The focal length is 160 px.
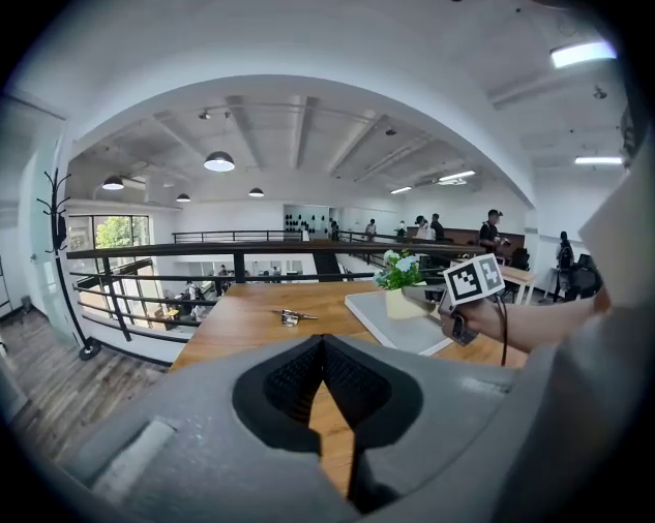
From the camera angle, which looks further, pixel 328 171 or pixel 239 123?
pixel 328 171

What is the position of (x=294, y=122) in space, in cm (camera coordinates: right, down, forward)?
(-84.1, -361.6, 320.9)

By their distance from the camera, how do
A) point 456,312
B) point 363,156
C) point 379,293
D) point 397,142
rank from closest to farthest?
point 456,312
point 379,293
point 397,142
point 363,156

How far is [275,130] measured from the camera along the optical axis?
352.5 centimetres

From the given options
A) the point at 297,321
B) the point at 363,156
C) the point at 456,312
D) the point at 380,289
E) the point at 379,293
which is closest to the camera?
the point at 456,312

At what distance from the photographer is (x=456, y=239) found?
16.442 ft

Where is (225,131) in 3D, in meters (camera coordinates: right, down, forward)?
(-2.729, -3.483, 2.988)

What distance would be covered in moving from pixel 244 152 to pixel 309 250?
556.4 centimetres

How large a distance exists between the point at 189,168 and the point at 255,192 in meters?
3.034

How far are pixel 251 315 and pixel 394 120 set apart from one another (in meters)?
4.416

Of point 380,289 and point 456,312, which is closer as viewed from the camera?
point 456,312

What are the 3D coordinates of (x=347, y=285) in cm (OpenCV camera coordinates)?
(11.8, 14.7, 93.4)

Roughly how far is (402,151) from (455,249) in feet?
13.376

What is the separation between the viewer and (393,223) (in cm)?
733.9

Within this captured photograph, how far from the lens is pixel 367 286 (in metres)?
0.929

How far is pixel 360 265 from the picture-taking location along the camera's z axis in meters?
5.171

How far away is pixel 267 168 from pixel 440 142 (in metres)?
6.230

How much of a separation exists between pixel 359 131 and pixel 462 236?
5052 millimetres

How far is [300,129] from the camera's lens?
338.2cm

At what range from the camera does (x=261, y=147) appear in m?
4.299

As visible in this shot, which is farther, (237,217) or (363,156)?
(237,217)

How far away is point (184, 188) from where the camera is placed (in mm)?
5033

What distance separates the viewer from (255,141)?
388.1 cm
